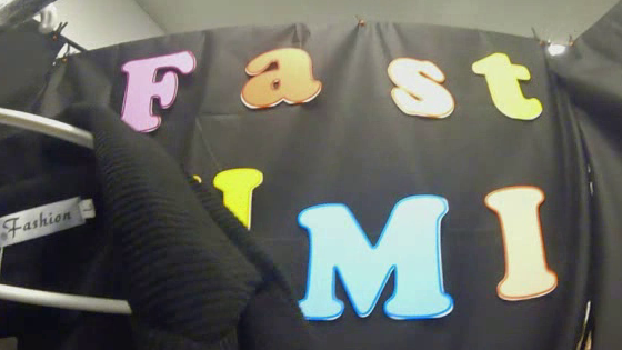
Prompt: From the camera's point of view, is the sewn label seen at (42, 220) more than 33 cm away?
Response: No

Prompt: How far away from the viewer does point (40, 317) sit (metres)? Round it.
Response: Point (40, 317) sits about 0.13 m away.

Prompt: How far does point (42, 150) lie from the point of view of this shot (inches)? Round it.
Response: 6 in or so.

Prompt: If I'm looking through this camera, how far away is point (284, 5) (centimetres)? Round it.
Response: Point (284, 5) sits about 231 cm away.

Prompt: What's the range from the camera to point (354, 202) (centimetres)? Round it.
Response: Roughly 82 cm from the viewpoint.

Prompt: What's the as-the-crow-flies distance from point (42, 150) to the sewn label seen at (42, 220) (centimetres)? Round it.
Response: It's about 4 cm.

